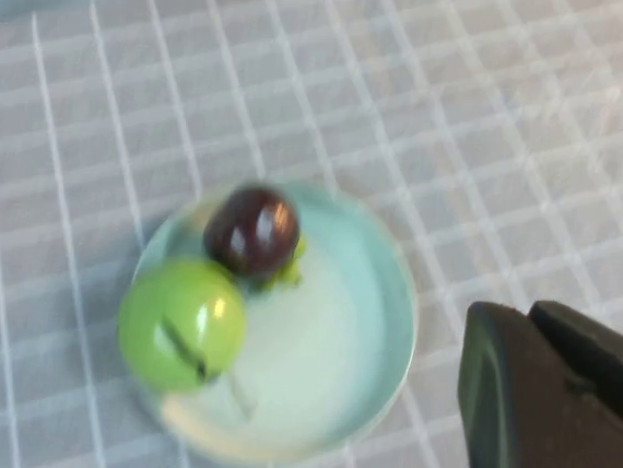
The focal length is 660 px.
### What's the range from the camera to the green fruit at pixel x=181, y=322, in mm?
375

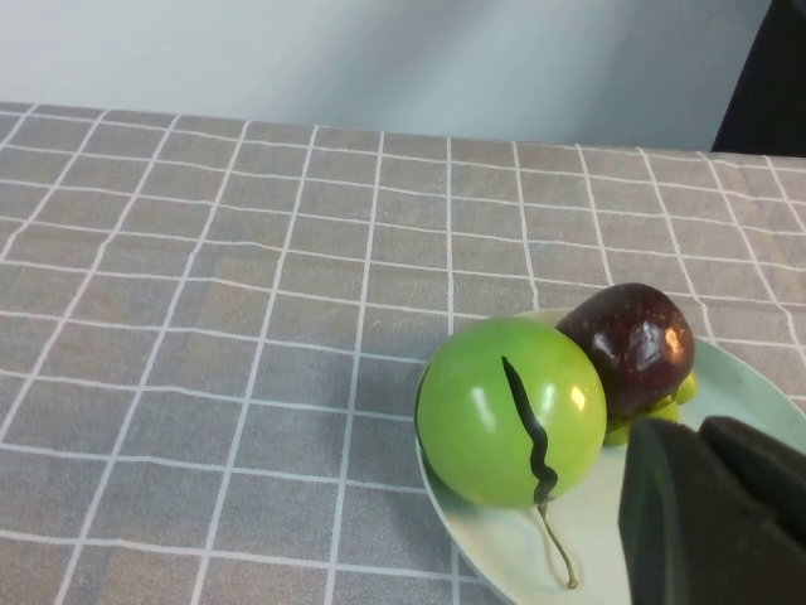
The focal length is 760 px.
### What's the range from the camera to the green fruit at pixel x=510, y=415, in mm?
286

